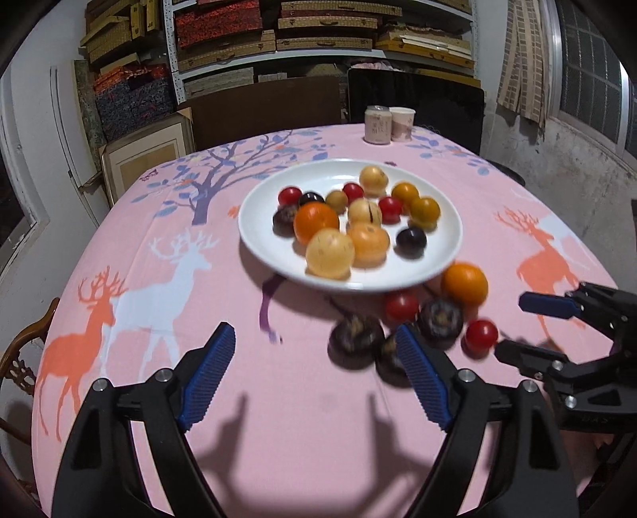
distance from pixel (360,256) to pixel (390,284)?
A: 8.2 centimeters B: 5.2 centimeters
B: 5.2 centimeters
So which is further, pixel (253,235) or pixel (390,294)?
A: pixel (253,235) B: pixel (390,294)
A: pixel (253,235)
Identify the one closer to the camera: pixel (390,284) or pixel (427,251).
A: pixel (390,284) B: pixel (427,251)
A: pixel (390,284)
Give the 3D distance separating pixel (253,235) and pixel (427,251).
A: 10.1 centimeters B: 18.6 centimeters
B: 18.6 centimeters
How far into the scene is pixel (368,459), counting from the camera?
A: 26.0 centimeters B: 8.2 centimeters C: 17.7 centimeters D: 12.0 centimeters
D: 12.0 centimeters
